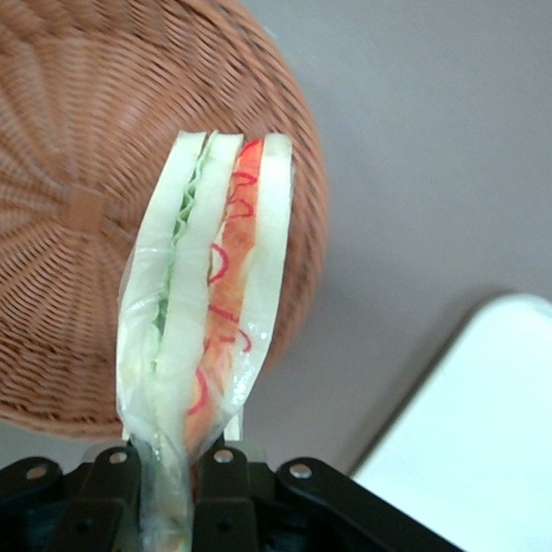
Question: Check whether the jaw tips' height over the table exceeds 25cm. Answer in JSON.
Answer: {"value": false}

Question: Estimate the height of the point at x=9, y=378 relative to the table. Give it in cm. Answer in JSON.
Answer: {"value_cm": 3.6}

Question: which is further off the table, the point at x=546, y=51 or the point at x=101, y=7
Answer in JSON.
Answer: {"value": "point at x=101, y=7"}

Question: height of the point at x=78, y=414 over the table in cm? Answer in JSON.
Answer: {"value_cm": 4.4}

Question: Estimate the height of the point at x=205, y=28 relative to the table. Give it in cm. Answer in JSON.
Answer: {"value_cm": 5.0}

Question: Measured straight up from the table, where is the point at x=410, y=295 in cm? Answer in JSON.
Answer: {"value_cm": 0.0}

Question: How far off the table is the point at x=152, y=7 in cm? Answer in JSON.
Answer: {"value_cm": 4.2}

